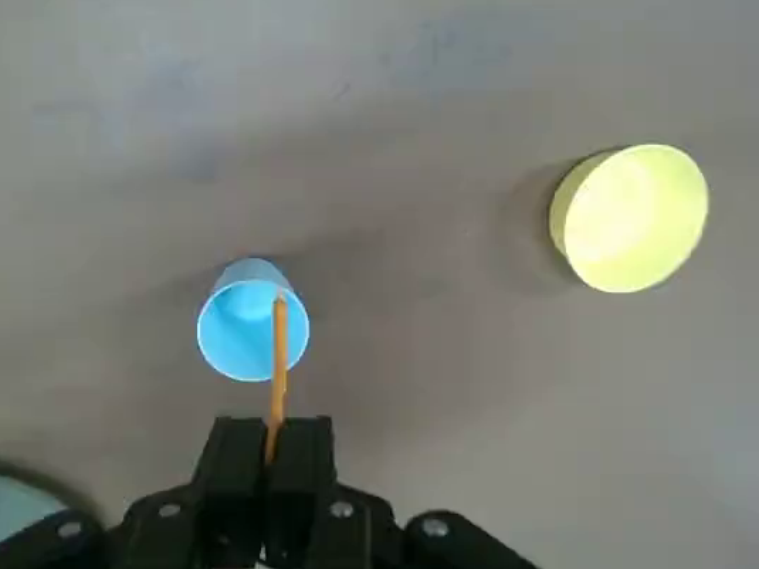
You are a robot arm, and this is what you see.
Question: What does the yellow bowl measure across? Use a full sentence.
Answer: For the yellow bowl, the width is 12.2 cm.

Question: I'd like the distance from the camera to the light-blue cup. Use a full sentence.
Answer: The light-blue cup is at a depth of 44.6 cm.

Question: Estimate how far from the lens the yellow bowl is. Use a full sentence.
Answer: The yellow bowl is at a depth of 46.4 cm.

